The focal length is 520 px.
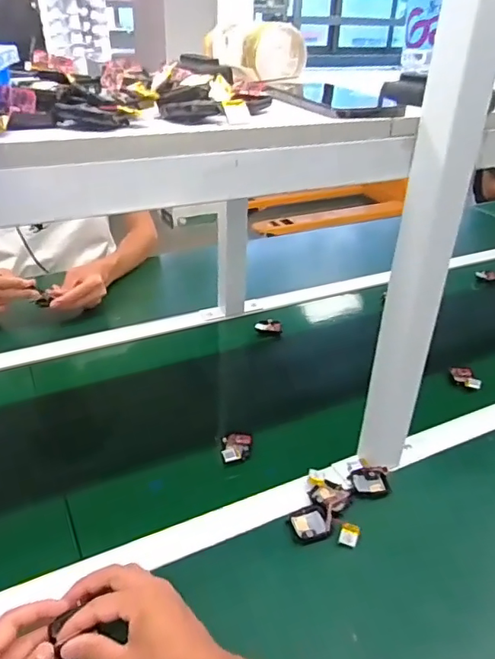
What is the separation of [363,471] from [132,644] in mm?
334

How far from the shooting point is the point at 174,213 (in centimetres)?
283.6

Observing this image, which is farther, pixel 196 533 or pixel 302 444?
pixel 302 444

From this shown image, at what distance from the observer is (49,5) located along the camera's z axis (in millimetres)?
561

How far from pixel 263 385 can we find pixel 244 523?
442 mm

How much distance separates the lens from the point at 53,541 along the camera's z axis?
1.813 feet

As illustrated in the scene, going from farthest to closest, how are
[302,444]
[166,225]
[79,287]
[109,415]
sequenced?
[166,225], [109,415], [79,287], [302,444]

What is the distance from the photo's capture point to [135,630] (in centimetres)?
39.5

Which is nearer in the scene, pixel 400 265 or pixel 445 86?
pixel 445 86

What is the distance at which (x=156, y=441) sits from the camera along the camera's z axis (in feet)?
4.39

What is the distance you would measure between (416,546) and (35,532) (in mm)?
408

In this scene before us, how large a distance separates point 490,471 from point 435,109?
413 mm

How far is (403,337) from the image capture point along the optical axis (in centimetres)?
55.5

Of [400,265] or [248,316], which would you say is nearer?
[400,265]

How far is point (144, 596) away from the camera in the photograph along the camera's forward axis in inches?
16.11

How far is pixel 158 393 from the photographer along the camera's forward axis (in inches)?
52.49

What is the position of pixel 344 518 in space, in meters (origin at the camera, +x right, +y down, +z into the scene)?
(0.107, 0.209, 0.576)

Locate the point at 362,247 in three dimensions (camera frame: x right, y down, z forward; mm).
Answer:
(224, -159, 1012)

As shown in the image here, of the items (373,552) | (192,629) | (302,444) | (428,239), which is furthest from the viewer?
(302,444)

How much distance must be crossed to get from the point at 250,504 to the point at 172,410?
761 mm

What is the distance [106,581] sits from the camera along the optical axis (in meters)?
0.44

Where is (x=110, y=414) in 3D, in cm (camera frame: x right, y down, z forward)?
(-34.6, 21.4, 131.2)

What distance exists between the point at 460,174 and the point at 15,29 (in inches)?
27.24
